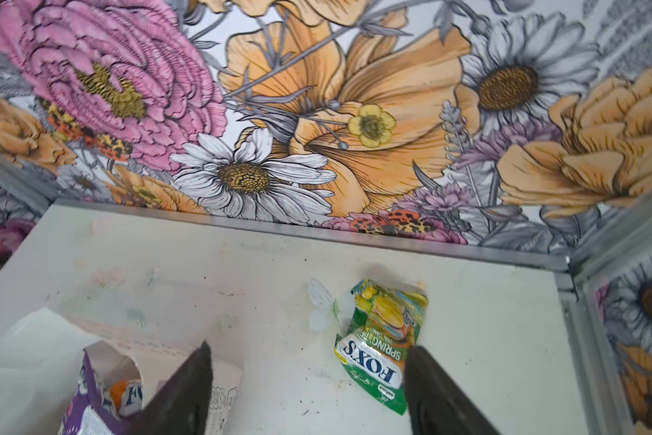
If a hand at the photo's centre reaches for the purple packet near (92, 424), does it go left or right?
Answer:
left
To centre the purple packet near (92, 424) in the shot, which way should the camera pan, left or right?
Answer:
left
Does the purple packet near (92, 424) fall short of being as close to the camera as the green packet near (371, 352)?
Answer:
no
